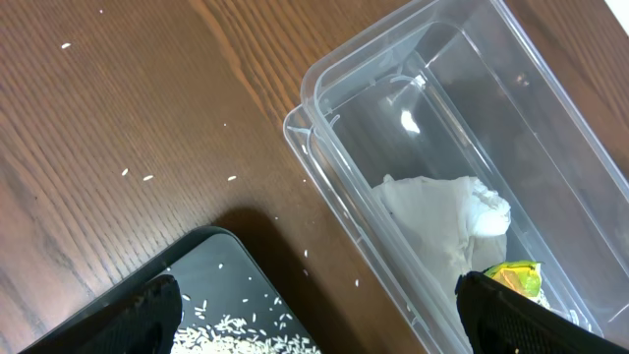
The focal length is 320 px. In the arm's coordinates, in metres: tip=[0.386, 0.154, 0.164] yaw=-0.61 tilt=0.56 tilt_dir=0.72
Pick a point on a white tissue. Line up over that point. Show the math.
White tissue: pixel (450, 215)
Spot straight below the gripper: (284, 235)
Offset right in the image ≈ 0.128 m
Offset up in the image ≈ 0.018 m
Image right, in the arm's axes = (cos(yaw), sin(yaw)) = (cos(-0.61), sin(-0.61)) = (0.820, -0.573)
Image up, in the arm's axes = (-sin(yaw), cos(yaw)) = (0.573, 0.820)
Move = offset right × image right + offset up × image up = 0.128 × (0.820, -0.573) + 0.018 × (0.573, 0.820) = (0.115, -0.059) m
Target = tip + move = (0.386, 0.154) + (0.115, -0.059) = (0.501, 0.095) m
Distance to move = √(0.115² + (-0.059)²) = 0.129 m
Lined up already (within 0.02 m)? 0.129 ≥ 0.02, so no
